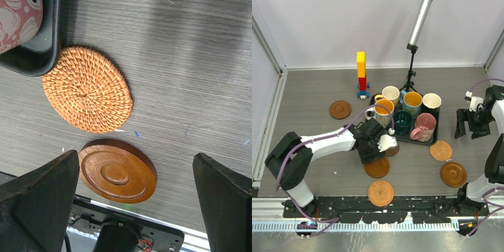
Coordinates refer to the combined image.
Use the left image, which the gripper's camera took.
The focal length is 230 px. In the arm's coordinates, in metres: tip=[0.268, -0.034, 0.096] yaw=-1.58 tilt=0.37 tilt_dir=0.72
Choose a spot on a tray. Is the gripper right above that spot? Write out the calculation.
Tray: at (36, 59)
Spot straight below the gripper: (159, 96)
Offset right in the image ~ -0.121 m
Offset up in the image ~ 0.031 m
Image right, in the arm's axes = (cos(yaw), sin(yaw)) = (cos(-1.58), sin(-1.58)) = (-0.009, -1.000)
Image up, in the arm's axes = (-sin(yaw), cos(yaw)) = (1.000, -0.009)
Move = offset right * image right + offset up * image up = -0.121 * (-0.009, -1.000) + 0.031 * (1.000, -0.009) = (0.032, 0.121) m
New position = tip + move = (0.268, -0.034) + (0.032, 0.121) = (0.300, 0.087) m
Distance to move = sqrt(0.032**2 + 0.121**2) = 0.125 m
Lined up (within 0.02 m)? 0.125 >= 0.02, so no
